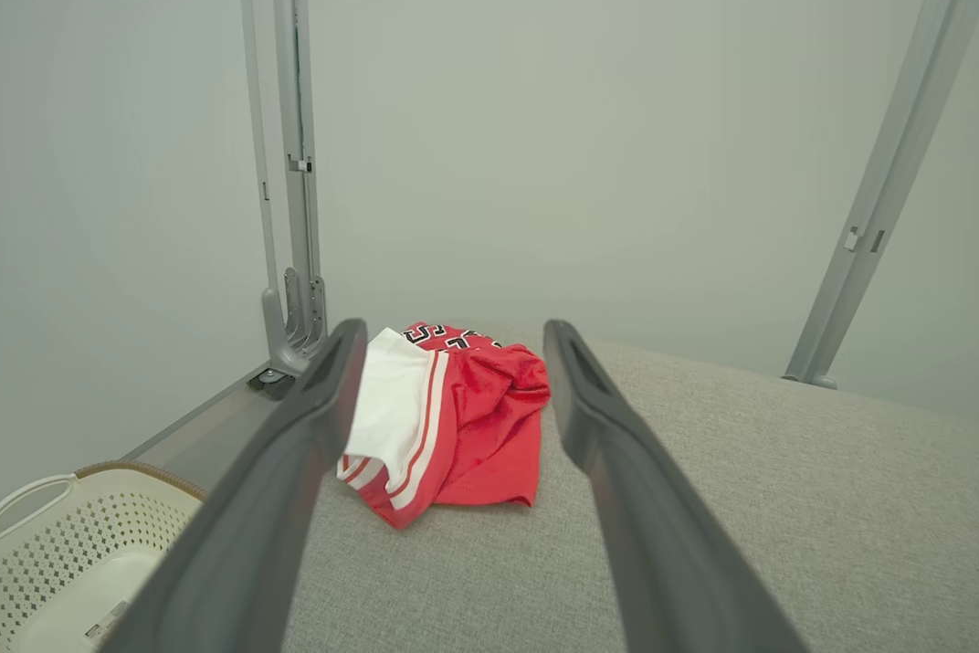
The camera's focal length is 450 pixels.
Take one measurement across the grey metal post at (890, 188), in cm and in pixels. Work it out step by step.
Physical size ≈ 7.1 cm
Edge pixels: (862, 178), (907, 195)
Apparent size = sqrt((907 - 862)^2 + (195 - 178)^2) = 48 px
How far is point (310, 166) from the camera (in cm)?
96.0
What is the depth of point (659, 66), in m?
0.67
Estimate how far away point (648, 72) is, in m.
0.68
